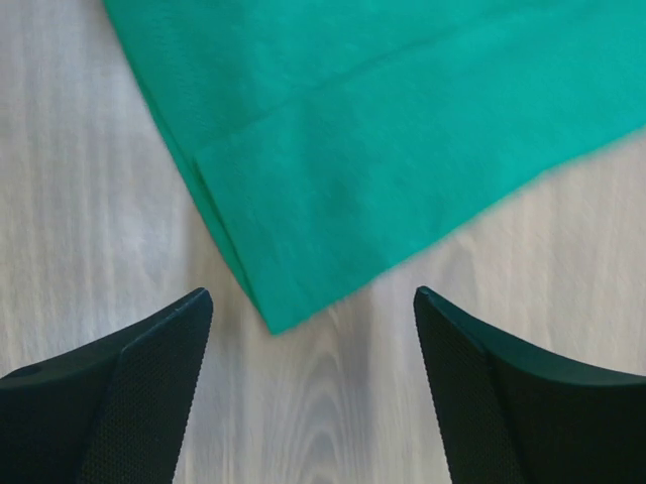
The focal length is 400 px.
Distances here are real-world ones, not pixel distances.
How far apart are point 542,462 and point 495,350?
2.5 centimetres

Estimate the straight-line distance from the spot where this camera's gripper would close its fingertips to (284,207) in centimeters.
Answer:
4.7

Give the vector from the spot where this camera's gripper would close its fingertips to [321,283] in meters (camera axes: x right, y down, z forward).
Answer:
(0.004, -0.001, 0.035)

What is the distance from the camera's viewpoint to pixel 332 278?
7.29 inches

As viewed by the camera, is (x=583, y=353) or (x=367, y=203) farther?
(x=583, y=353)

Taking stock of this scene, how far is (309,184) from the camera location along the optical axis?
0.582ft

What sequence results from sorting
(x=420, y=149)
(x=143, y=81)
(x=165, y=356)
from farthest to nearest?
(x=420, y=149) → (x=143, y=81) → (x=165, y=356)

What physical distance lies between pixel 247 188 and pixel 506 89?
5.19 inches

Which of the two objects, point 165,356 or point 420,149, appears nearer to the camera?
point 165,356

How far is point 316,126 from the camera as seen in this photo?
0.573 feet

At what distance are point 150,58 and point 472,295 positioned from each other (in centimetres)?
18.4

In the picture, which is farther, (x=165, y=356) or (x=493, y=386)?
(x=165, y=356)

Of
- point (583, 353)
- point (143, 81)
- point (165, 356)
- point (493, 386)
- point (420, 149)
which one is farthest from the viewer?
point (583, 353)

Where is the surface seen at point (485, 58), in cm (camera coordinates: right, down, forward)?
(7.5, -8.7, 18.5)

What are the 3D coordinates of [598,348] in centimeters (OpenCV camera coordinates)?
(15.6, 6.0, 22.5)

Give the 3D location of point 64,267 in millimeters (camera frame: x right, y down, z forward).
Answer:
(-110, 10, 164)

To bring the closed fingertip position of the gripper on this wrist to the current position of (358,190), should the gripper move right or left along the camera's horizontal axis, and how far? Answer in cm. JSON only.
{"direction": "right", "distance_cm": 2.1}

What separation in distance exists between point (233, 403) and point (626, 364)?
0.224 m

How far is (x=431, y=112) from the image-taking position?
0.603ft

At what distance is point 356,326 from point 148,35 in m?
0.156

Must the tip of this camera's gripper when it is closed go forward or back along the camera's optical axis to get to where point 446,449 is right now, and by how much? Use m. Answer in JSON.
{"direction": "back", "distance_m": 0.034}

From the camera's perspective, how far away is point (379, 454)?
0.672 feet

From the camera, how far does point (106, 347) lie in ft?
0.300

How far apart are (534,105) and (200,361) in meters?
0.191

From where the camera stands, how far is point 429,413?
20.8 cm

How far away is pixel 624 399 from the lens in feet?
0.148

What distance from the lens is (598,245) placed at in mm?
216
